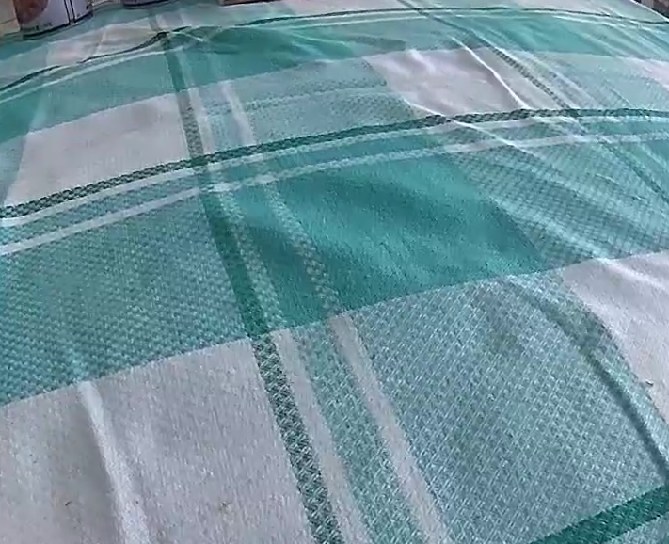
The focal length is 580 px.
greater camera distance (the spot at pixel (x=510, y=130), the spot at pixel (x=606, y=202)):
spot at pixel (x=510, y=130)
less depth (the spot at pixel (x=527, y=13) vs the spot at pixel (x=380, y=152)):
spot at pixel (x=380, y=152)
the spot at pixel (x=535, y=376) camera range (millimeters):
141
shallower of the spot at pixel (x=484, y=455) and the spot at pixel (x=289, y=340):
spot at pixel (x=484, y=455)
